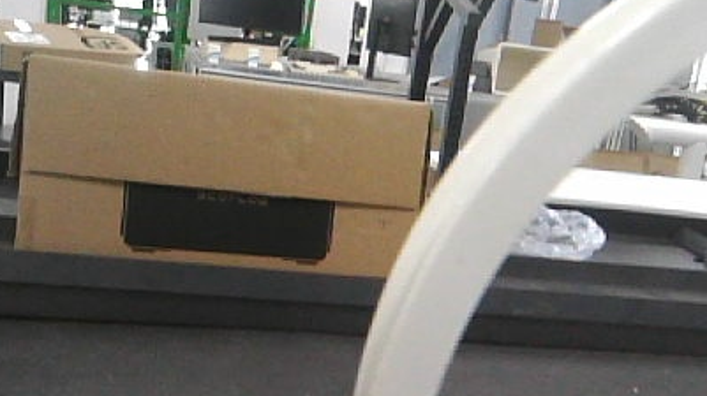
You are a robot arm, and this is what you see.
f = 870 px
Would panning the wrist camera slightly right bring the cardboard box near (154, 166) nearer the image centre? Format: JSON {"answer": "no"}
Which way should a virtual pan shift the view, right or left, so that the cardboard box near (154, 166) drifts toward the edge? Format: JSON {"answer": "right"}
